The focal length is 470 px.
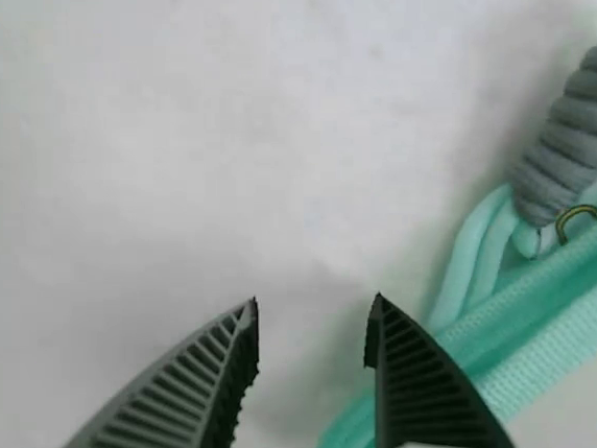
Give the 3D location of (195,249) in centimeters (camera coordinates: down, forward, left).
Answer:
(0.8, 15.6, 3.4)

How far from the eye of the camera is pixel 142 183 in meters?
0.15

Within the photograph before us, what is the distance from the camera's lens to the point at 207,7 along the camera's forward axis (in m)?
0.14

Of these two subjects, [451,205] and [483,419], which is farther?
[451,205]

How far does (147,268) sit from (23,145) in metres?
0.06

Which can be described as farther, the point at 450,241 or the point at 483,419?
the point at 450,241

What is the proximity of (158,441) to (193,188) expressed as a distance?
0.276ft

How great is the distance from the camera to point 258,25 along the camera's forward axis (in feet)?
0.46

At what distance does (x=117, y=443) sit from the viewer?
85mm

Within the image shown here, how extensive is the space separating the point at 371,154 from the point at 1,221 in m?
0.12

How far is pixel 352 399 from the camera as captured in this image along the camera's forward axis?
0.17 metres

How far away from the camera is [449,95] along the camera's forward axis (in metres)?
0.14

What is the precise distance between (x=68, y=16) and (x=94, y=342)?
107 millimetres

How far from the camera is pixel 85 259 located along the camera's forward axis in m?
0.16

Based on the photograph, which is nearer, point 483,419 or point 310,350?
point 483,419

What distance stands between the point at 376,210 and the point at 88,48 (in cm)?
10.1

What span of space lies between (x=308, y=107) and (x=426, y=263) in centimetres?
6.3

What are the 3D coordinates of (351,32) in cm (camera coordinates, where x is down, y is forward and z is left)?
(-5.6, 13.9, -1.5)

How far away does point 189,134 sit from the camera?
0.482 ft

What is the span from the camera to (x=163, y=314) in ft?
0.53

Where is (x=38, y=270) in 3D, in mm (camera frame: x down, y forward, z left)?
(16, 159, 89)
